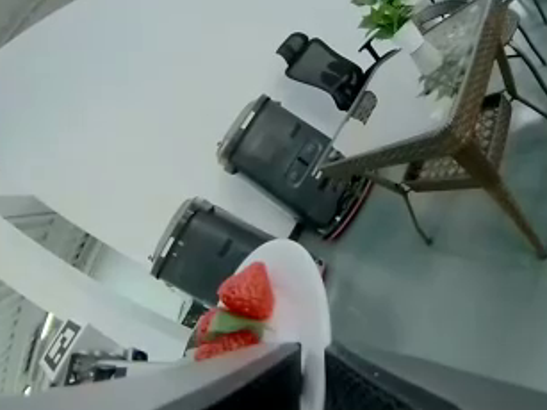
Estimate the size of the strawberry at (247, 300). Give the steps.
Real size ≈ 2.6 cm
Edges: (240, 272), (252, 318)
Size in pixels = √((252 − 240)² + (318 − 272)²) = 48 px
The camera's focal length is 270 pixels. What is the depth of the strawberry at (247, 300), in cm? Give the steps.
Depth = focal length × real size / size in pixels = 270 × 2.6 / 48 = 14.6 cm
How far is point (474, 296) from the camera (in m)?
0.90
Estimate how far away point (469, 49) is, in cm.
55.9
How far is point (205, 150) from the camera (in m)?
2.12
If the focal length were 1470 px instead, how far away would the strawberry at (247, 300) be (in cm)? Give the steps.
Depth = focal length × real size / size in pixels = 1470 × 2.6 / 48 = 79.6 cm
